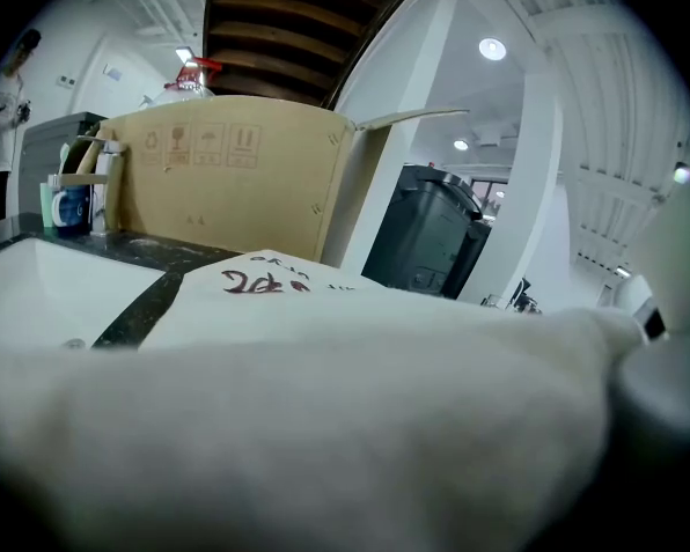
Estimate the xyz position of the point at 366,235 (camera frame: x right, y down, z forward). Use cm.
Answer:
(7.8, -14.7, 62.3)

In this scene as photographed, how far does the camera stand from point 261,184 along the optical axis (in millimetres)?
257

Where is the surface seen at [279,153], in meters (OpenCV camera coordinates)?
(-0.103, -0.197, 0.236)

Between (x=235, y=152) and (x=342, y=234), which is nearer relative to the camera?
(x=235, y=152)

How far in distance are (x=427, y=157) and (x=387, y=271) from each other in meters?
6.032

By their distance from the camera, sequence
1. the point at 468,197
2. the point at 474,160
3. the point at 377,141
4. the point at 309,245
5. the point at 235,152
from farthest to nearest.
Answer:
the point at 474,160 → the point at 468,197 → the point at 377,141 → the point at 309,245 → the point at 235,152

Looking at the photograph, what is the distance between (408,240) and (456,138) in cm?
525.2

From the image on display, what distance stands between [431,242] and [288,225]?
0.693m

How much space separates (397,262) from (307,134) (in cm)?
65.3

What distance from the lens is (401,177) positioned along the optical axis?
0.740 m

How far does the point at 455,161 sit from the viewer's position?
4476 millimetres

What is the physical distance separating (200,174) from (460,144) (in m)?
6.015

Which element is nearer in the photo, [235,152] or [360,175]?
[235,152]

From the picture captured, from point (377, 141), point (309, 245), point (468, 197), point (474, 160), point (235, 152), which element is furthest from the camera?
point (474, 160)

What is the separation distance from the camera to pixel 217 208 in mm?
256

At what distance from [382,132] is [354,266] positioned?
0.514 m

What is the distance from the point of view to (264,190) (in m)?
0.264

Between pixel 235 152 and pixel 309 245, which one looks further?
pixel 309 245

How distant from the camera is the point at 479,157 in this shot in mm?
3873

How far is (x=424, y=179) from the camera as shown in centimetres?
68.5

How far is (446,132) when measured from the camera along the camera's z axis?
3.477m

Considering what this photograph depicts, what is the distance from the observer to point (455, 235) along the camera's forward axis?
82.9 centimetres

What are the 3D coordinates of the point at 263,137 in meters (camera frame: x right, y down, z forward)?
(-0.125, -0.217, 0.215)
